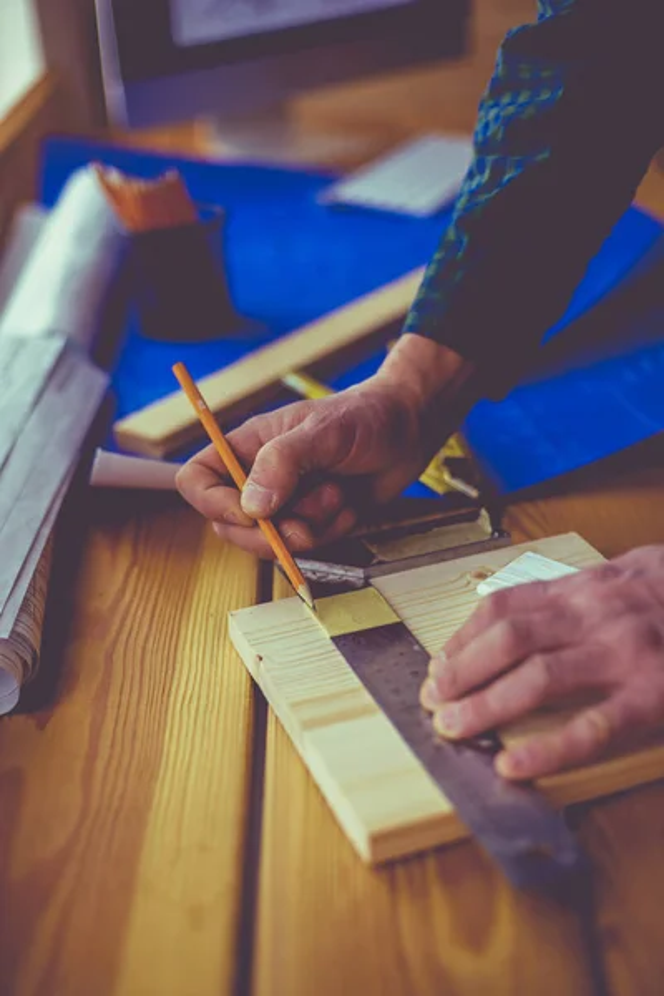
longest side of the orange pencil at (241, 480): 7 inches
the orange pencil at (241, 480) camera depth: 42 inches
